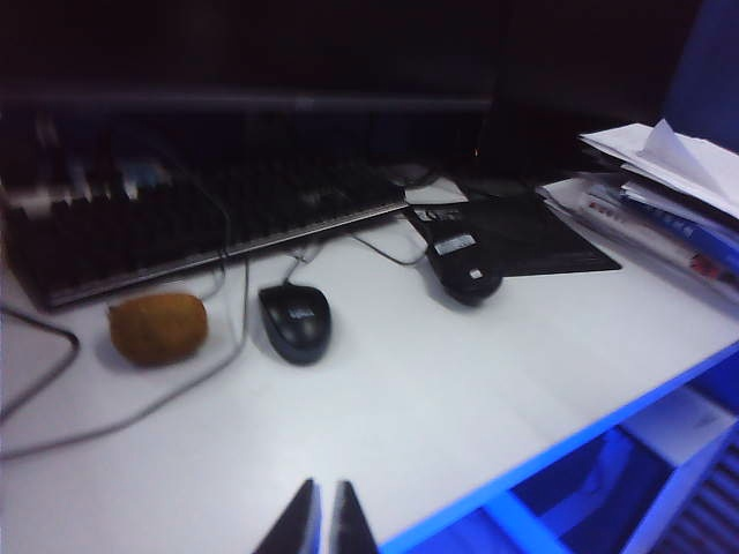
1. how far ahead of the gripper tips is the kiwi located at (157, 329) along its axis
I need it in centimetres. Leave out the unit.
26.1
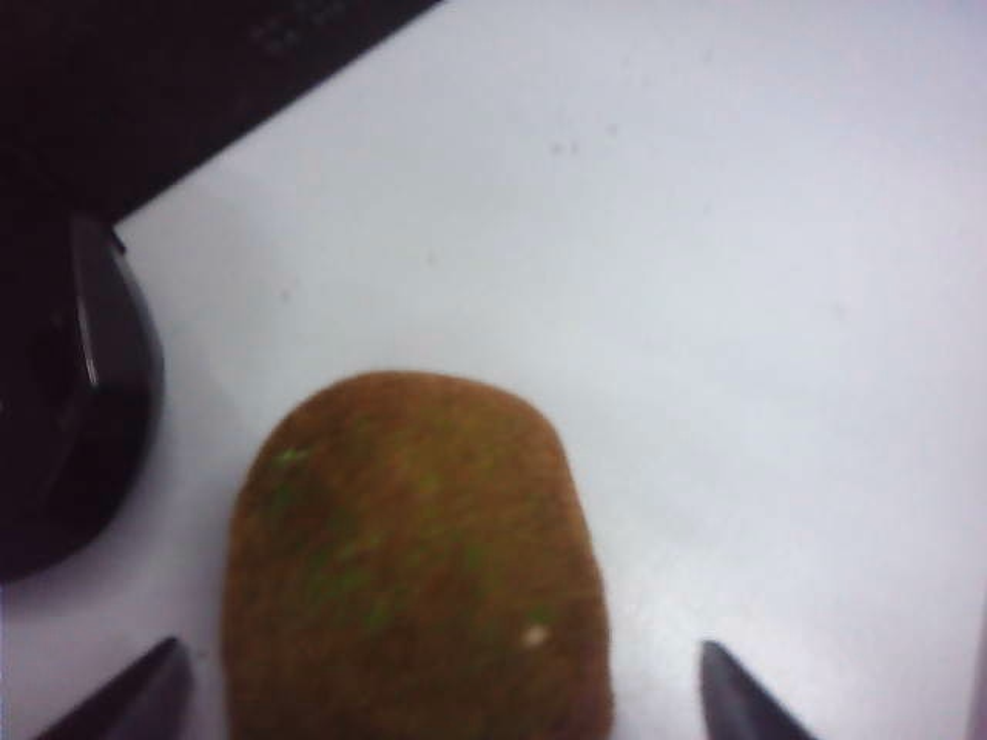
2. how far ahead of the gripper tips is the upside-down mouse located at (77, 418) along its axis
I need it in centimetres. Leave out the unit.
2.4
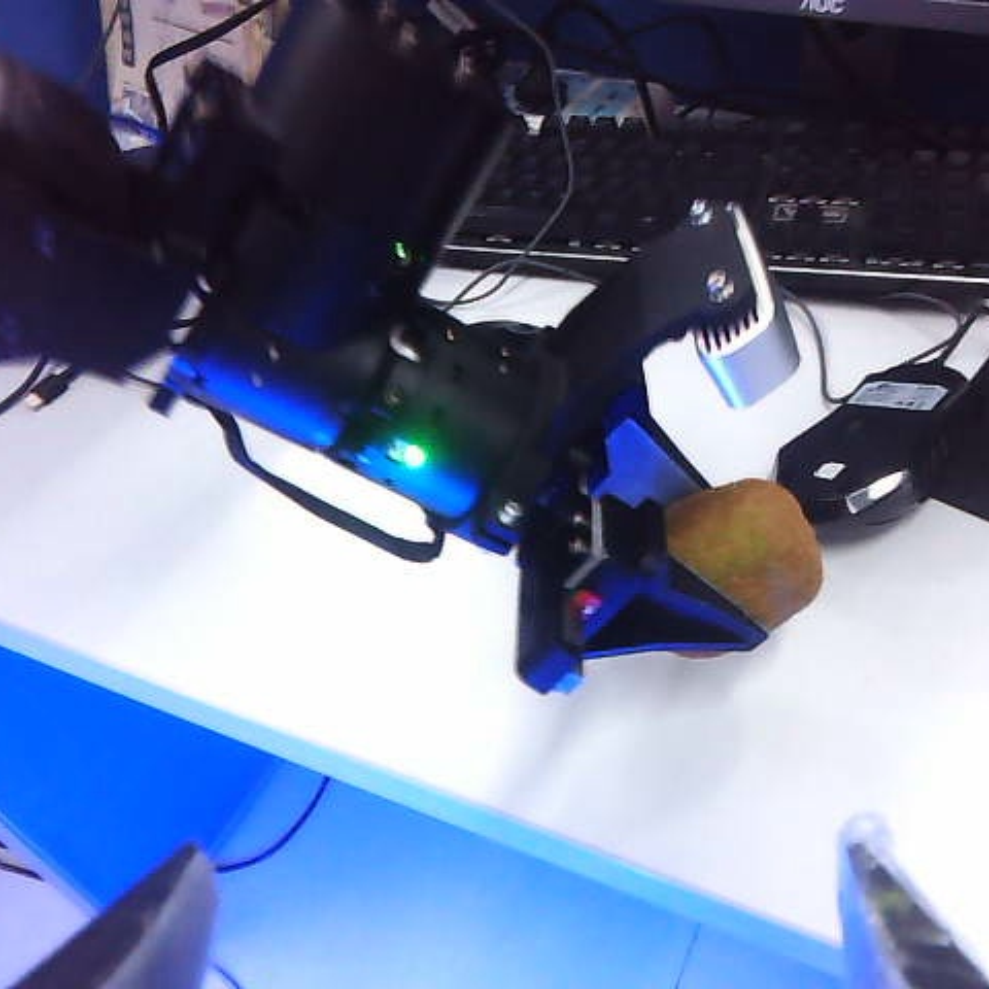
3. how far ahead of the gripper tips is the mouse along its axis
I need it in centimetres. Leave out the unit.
30.8
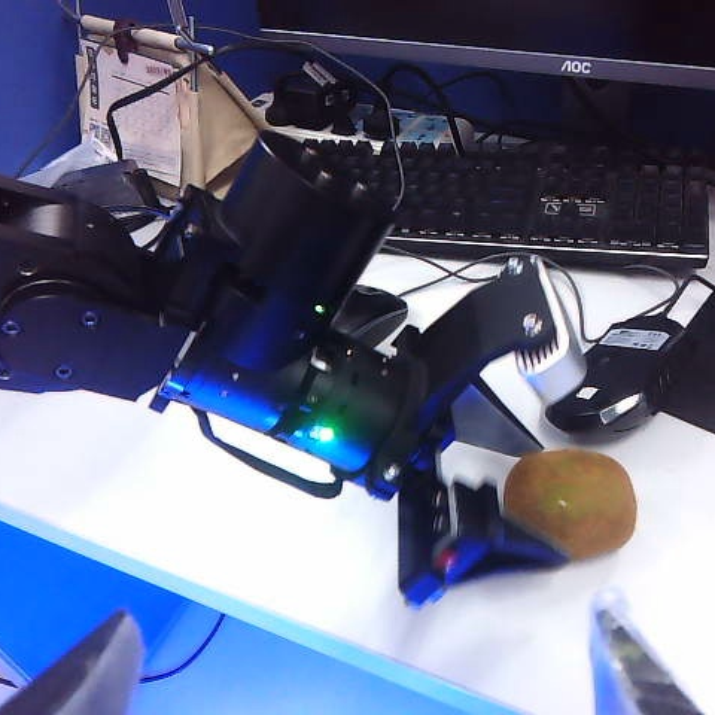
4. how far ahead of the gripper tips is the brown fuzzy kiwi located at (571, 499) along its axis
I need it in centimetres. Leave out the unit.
20.0
